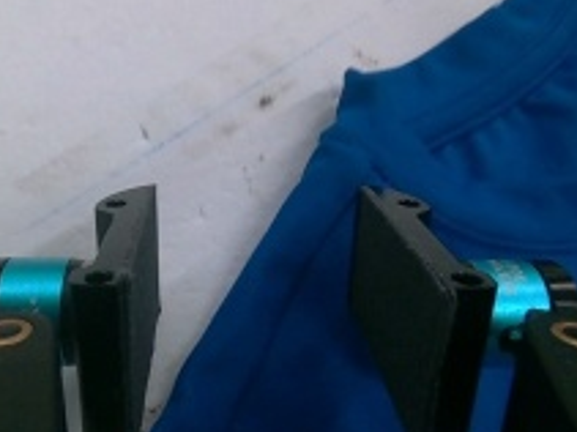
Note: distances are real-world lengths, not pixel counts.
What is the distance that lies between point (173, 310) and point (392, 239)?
0.044m

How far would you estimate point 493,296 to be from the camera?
74 mm

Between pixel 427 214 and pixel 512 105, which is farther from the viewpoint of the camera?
pixel 512 105

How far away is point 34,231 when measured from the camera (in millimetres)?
107

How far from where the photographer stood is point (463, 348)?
2.97 inches

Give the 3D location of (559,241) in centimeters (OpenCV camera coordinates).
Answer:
(5.8, 0.6, 13.9)

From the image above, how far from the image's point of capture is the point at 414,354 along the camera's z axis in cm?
8.2

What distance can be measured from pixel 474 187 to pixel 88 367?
98 millimetres

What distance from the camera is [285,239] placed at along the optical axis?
106mm

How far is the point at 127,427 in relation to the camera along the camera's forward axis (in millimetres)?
73

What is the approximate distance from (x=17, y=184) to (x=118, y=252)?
0.159ft

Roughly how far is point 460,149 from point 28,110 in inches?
3.85

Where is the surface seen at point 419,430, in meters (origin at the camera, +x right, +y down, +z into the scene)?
(0.017, 0.028, 0.080)

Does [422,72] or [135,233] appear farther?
[422,72]

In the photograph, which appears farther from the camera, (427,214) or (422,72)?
(422,72)

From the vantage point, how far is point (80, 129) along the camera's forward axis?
0.394ft

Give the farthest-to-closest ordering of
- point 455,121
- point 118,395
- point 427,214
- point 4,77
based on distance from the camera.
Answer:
point 455,121, point 4,77, point 427,214, point 118,395

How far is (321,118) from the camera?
0.142 meters

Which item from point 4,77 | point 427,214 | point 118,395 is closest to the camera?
point 118,395

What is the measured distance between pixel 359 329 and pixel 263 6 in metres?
0.091

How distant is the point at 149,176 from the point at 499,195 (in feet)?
0.254

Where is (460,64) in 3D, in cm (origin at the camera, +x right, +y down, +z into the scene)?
(4.3, -3.8, 15.8)

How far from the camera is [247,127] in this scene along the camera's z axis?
0.134 meters
